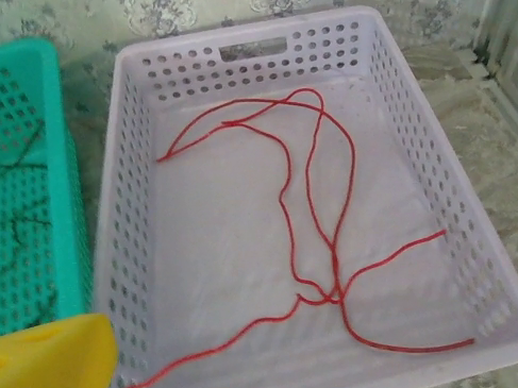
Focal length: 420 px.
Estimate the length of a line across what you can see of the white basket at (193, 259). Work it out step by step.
Physical size ≈ 25.2 cm
Opposite edges: (97, 253), (471, 188)
Size in pixels = √((471 - 97)² + (253 - 188)²) = 380 px
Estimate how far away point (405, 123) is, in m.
0.375
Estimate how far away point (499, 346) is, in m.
0.227
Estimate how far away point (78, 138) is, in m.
0.437
